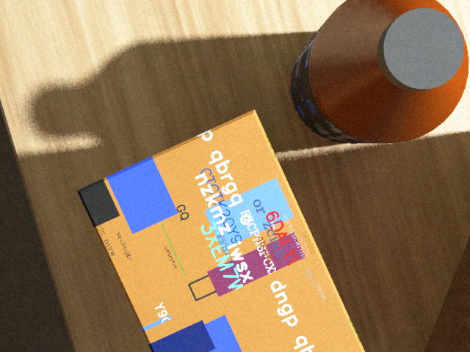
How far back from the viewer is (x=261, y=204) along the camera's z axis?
0.227 meters

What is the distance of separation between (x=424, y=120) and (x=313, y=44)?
0.202ft

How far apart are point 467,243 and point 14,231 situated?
0.738 m

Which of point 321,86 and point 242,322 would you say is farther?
point 321,86

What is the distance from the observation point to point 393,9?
1.127 ft

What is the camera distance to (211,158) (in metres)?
0.226

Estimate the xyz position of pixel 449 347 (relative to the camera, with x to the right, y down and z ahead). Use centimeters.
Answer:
(12.3, 9.8, 47.8)

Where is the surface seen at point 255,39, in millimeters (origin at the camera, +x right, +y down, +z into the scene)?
(13, -84, 511)

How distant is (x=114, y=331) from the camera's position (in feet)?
1.696

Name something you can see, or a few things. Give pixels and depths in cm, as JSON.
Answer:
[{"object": "bottle", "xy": [380, 72], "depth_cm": 33.2}]

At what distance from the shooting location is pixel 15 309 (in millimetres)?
1018

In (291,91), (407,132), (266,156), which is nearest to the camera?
(266,156)

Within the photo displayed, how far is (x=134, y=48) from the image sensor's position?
1.675ft

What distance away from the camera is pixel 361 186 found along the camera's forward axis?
1.690 ft

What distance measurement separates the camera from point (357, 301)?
0.518m

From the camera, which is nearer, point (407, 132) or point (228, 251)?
point (228, 251)

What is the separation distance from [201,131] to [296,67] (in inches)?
3.12

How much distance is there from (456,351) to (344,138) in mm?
141
